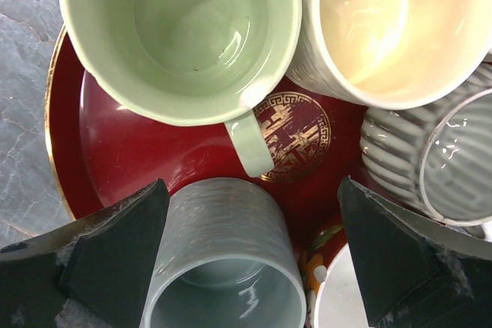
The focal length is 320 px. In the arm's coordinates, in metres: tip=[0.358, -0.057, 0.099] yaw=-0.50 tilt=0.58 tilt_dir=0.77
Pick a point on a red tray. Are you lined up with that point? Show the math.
Red tray: at (116, 150)
Going straight down, the gripper lands at: (248, 176)
Offset right in the image ≈ -0.079 m
Offset up in the image ≈ -0.008 m (measured in the arm's xy plane; from this camera angle, the point appears above the landing spot)
Image right, in the arm's axes = (cos(yaw), sin(yaw)) = (cos(-0.50), sin(-0.50)) = (0.878, -0.479)
Image up, in the arm's axes = (-sin(yaw), cos(yaw)) = (0.479, 0.878)
Move = offset right × image right + offset up × image up = -0.079 × (0.878, -0.479) + (-0.008) × (0.479, 0.878) = (-0.073, 0.031) m
New position = tip + move = (0.358, -0.057) + (-0.073, 0.031) = (0.285, -0.026) m
Length of the move = √((-0.073)² + 0.031²) = 0.079 m
Lined up (within 0.02 m)? 0.079 ≥ 0.02, so no
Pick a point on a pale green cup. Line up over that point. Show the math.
Pale green cup: at (184, 34)
Going straight down, the gripper lands at: (248, 176)
Offset right in the image ≈ -0.027 m
Offset up in the image ≈ 0.067 m
Image right, in the arm's axes = (cos(yaw), sin(yaw)) = (cos(-0.50), sin(-0.50)) = (0.878, -0.479)
Image up, in the arm's axes = (-sin(yaw), cos(yaw)) = (0.479, 0.878)
Move = offset right × image right + offset up × image up = -0.027 × (0.878, -0.479) + 0.067 × (0.479, 0.878) = (0.008, 0.072) m
New position = tip + move = (0.358, -0.057) + (0.008, 0.072) = (0.366, 0.015) m
Length of the move = √(0.008² + 0.072²) = 0.072 m
Lined up to begin with (within 0.02 m)? 0.072 ≥ 0.02, so no
